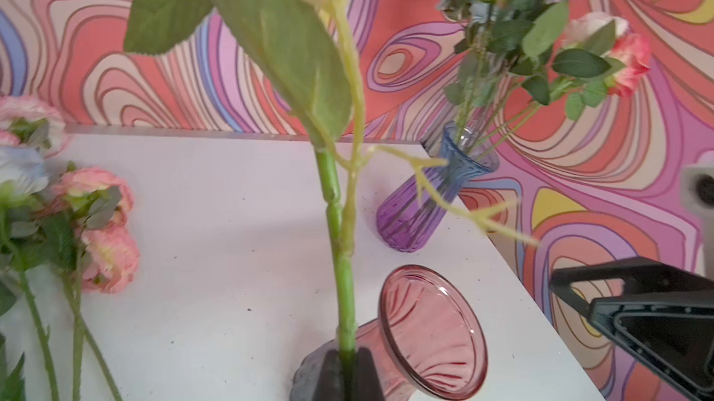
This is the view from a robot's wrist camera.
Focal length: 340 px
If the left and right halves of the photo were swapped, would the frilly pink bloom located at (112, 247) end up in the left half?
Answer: No
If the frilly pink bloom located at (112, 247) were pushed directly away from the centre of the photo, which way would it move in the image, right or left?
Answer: Left
